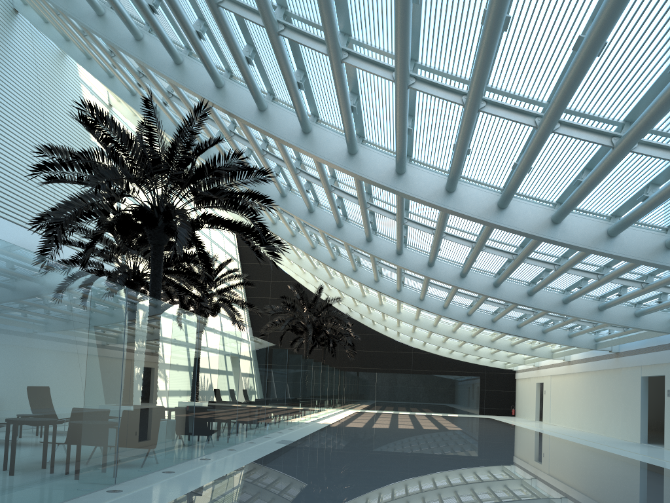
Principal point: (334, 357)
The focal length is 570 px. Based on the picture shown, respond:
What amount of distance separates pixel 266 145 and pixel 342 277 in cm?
1251

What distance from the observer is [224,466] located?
9943mm

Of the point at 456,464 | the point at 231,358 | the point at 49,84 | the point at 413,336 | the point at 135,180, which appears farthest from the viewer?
the point at 413,336

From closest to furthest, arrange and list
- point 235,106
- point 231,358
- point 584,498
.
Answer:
point 584,498, point 235,106, point 231,358

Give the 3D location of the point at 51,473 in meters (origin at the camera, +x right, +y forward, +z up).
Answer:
(-3.06, 6.16, -1.25)

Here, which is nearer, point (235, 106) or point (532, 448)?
point (235, 106)

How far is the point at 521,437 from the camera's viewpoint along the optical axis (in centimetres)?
2016

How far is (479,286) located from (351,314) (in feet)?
82.2

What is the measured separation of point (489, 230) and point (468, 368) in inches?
1172

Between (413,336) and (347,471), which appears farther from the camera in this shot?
(413,336)

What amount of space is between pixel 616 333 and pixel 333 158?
13319mm

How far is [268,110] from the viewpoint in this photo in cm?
1062

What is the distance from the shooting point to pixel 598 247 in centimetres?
982

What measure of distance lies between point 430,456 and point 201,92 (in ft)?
29.5

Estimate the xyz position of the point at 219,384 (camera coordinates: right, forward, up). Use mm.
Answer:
(-2402, 11863, -561)

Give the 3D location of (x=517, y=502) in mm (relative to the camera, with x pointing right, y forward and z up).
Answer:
(2508, 7851, -1983)

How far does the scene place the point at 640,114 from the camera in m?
6.79

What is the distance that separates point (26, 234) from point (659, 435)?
2491 centimetres

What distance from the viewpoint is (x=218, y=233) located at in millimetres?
37884

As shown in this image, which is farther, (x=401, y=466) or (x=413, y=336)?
(x=413, y=336)

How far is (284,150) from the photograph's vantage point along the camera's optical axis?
489 inches

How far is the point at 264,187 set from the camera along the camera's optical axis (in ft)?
55.3

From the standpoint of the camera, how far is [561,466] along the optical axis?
12.1 m
